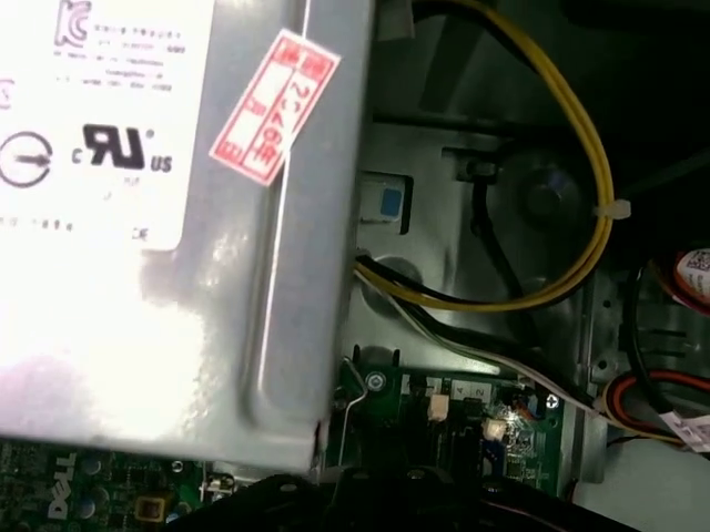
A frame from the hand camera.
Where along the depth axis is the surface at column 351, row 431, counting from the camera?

7.0 inches.

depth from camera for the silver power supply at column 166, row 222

1.7 inches.

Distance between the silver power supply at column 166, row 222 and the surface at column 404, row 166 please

6.5 inches.

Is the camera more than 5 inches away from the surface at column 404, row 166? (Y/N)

Y.

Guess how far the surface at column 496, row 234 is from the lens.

7.7 inches.

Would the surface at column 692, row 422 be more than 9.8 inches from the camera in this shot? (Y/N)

N.

